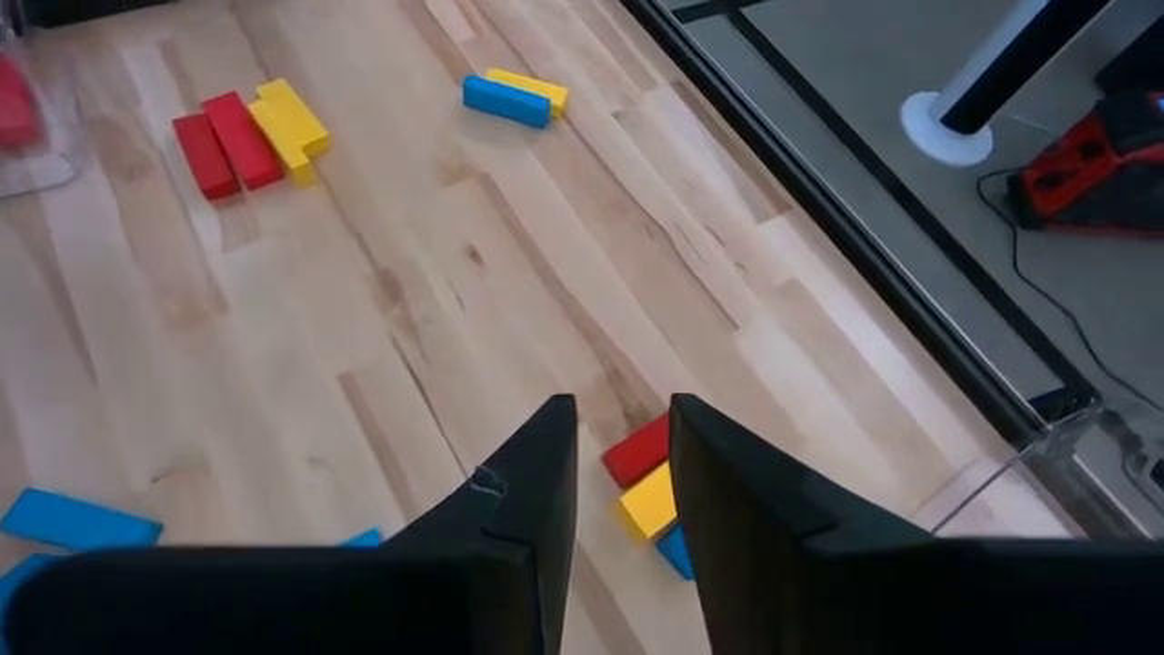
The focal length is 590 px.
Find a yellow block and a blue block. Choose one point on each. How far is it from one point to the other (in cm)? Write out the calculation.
Yellow block: at (277, 93), depth ≈ 48.2 cm
Blue block: at (491, 97), depth ≈ 50.6 cm
Difference across the image ≈ 17.3 cm
Depth difference = 50.6 − 48.2 = 2.4 cm
Total distance = √(difference across the image² + depth difference²) = √(17.3² + 2.4²) = 17.5 cm
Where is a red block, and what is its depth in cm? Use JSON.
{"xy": [251, 157], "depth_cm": 45.3}
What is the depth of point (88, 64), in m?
0.49
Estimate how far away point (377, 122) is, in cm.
50.3
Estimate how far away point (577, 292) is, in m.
0.46
